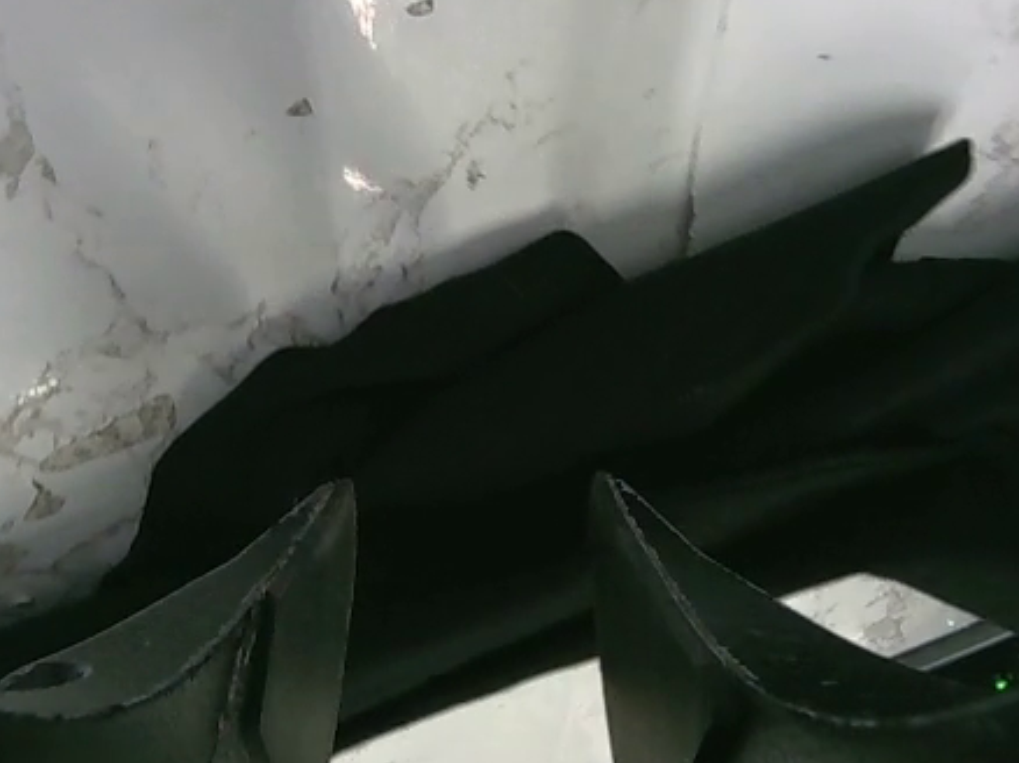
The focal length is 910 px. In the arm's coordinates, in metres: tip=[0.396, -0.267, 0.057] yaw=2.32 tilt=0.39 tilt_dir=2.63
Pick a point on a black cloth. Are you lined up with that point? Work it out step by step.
Black cloth: pixel (973, 433)
Spot straight below the gripper: (421, 397)
Gap right in the image ~ 0.138 m
Gap up in the image ~ -0.049 m
Image right, in the arm's axes = (cos(yaw), sin(yaw)) = (cos(2.32), sin(2.32)) = (-0.681, 0.732)
Image up, in the arm's axes = (-sin(yaw), cos(yaw)) = (-0.732, -0.681)
Move = gap right * image right + gap up * image up = 0.138 * (-0.681, 0.732) + (-0.049) * (-0.732, -0.681) = (-0.058, 0.134) m
New position = tip + move = (0.396, -0.267) + (-0.058, 0.134) = (0.338, -0.133) m
Length of the move = sqrt((-0.058)**2 + 0.134**2) = 0.146 m
Lined up (within 0.02 m)? 0.146 >= 0.02, so no
